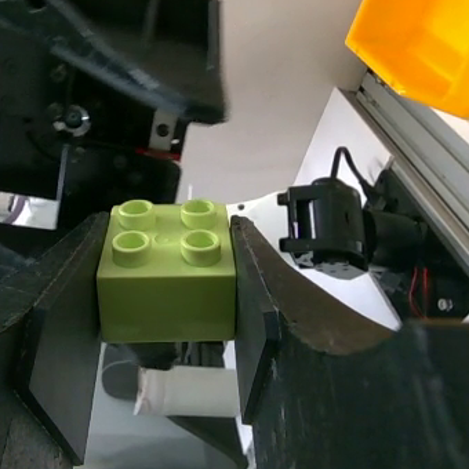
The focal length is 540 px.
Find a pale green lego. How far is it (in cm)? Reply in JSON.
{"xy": [166, 269], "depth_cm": 12.0}
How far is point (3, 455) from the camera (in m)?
0.070
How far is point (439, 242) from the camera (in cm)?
53.2
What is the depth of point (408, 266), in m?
0.553
